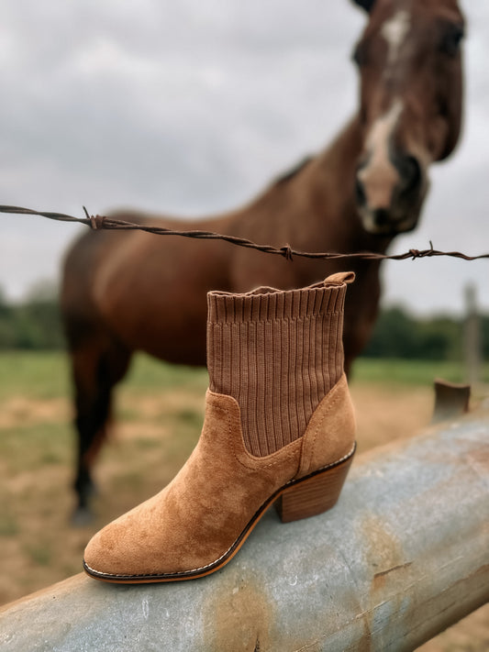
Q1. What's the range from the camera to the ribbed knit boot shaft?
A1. 23.9 in

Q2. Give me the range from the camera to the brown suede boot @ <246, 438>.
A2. 23.7 in

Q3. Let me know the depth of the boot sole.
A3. 24.5 in

